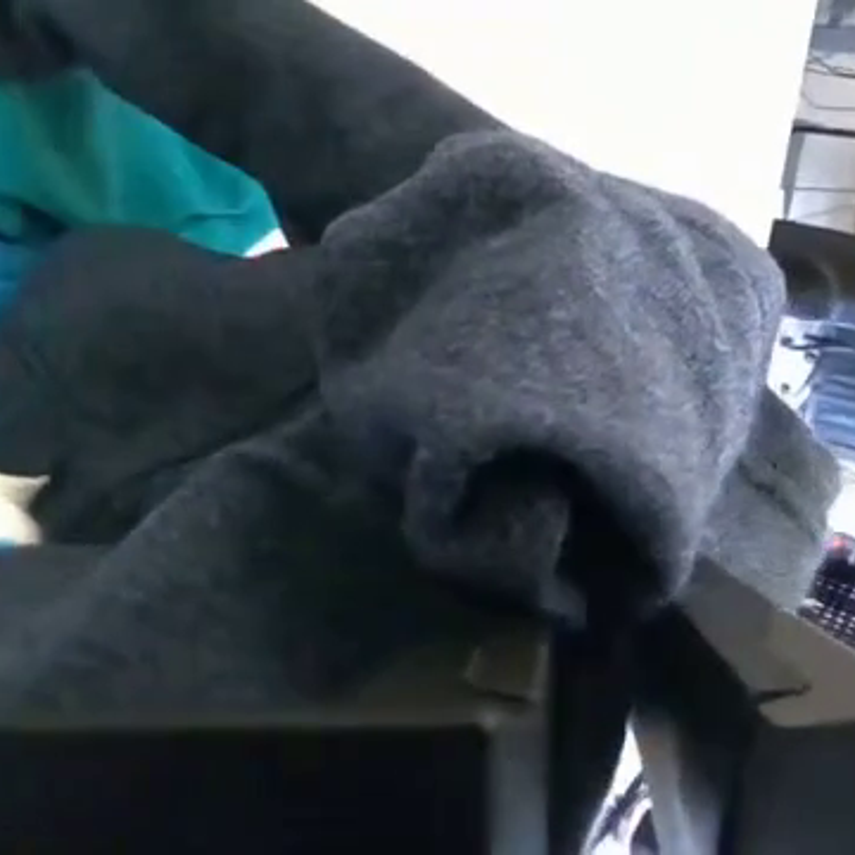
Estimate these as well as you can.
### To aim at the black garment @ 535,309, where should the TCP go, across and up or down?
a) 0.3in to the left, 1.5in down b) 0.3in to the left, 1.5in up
b)

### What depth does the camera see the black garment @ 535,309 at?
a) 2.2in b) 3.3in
b)

